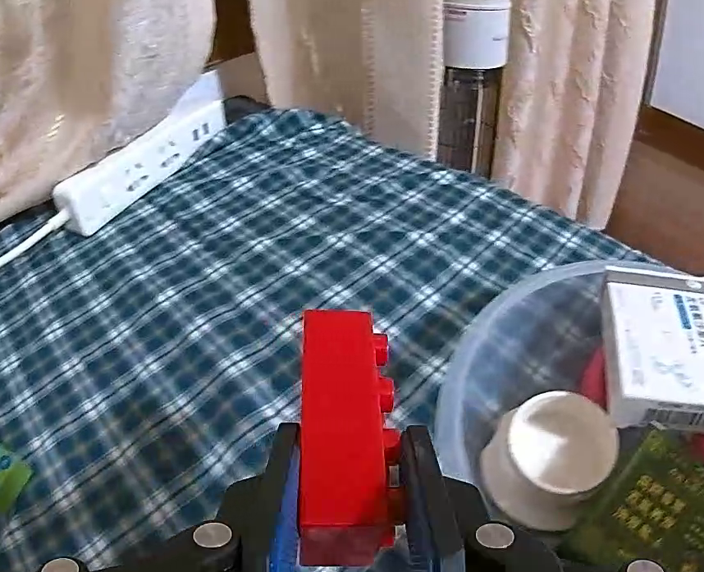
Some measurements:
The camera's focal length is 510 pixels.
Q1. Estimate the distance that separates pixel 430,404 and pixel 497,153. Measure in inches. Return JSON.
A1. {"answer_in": 30.5}

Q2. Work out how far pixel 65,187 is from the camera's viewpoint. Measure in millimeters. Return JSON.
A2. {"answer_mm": 350}

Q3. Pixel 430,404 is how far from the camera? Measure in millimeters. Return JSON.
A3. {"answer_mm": 242}

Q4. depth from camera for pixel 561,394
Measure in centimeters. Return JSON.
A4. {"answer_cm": 20.9}

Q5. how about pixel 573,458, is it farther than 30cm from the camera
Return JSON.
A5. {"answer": false}

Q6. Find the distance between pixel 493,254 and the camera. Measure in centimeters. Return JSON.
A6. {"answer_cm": 32.5}

